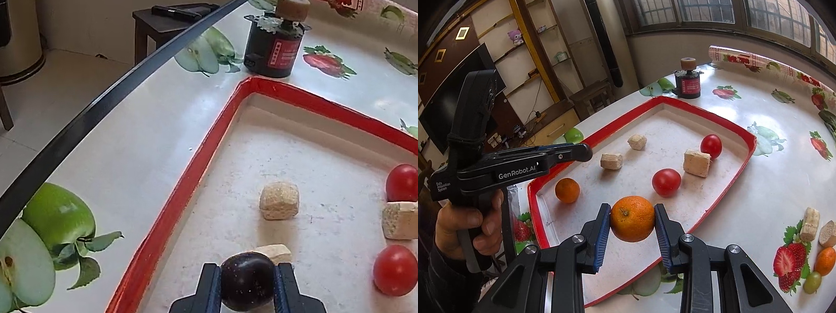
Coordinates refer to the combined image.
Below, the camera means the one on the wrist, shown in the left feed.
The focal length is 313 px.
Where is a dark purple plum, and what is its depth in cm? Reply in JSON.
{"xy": [248, 290], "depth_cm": 11.7}
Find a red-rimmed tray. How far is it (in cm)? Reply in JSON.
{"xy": [170, 204], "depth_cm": 16.5}
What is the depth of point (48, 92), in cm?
137.5
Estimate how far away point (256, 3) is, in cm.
45.7
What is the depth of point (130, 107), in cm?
22.3
